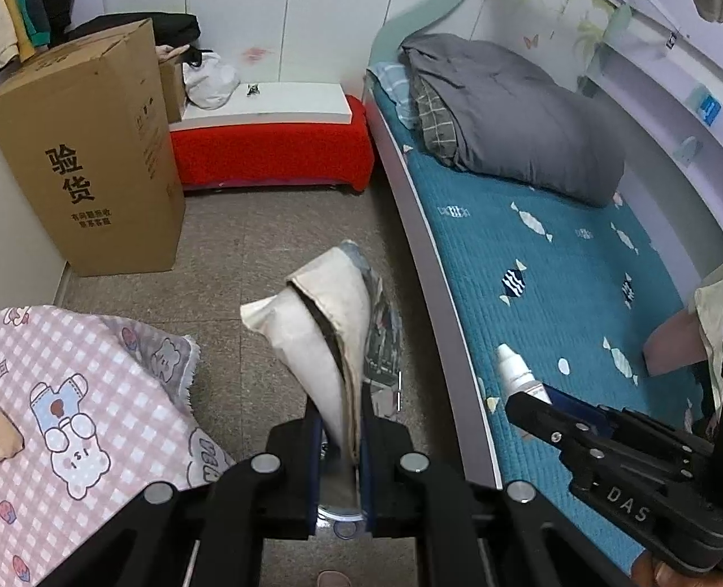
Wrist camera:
Operator: For this image, determine the depth of point x=290, y=209. Answer in centimeters. Tell me briefly.
Robot: 139.3 centimetres.
Operator: For this photo, is the printed bag at x=327, y=338 or the round table at x=50, y=439 closer to the camera? Tell me briefly.
Robot: Looks like the printed bag.
Operator: Along the viewing direction, how far away is point x=441, y=230? Answer in centimeters. Tell me briefly.
Robot: 88.6 centimetres from the camera.
Operator: Estimate depth: point x=173, y=435. Answer in centimeters. Tell me briefly.
Robot: Its depth is about 26.3 centimetres.
